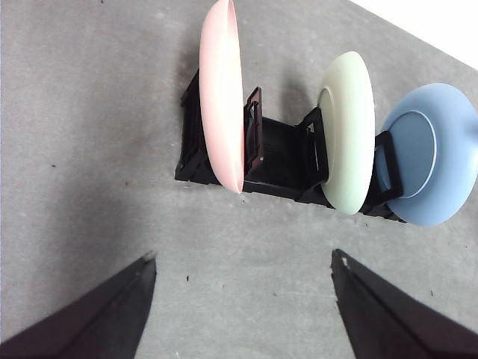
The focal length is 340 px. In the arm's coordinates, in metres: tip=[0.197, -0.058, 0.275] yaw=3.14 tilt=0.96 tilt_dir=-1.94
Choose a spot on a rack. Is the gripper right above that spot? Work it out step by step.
Rack: at (279, 161)
Going straight down, the gripper lands at: (124, 329)
Gap right in the image ≈ 0.172 m
Gap up in the image ≈ 0.222 m
Image right, in the arm's axes = (cos(yaw), sin(yaw)) = (cos(3.14), sin(3.14)) = (-1.000, 0.002)
Image up, in the arm's axes = (-sin(yaw), cos(yaw)) = (-0.002, -1.000)
Move = gap right · image right + gap up · image up = 0.172 · (-1.000, 0.002) + 0.222 · (-0.002, -1.000) = (-0.172, -0.222) m
New position = tip + move = (0.197, -0.058) + (-0.172, -0.222) = (0.025, -0.280) m
Distance to move = √((-0.172)² + (-0.222)²) = 0.281 m
Lined up (within 0.02 m)? 0.281 ≥ 0.02, so no
